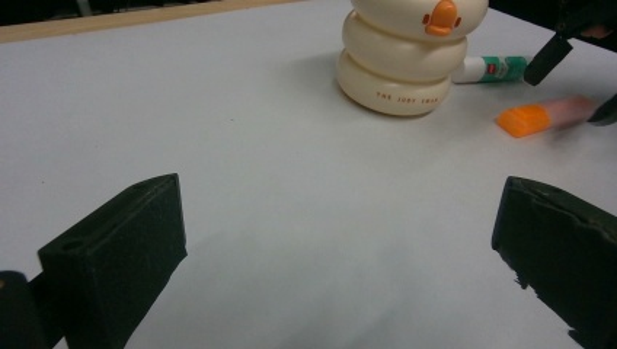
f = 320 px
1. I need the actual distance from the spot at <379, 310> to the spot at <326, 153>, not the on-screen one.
113 mm
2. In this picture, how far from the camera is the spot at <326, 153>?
229 mm
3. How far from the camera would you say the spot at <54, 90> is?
244 mm
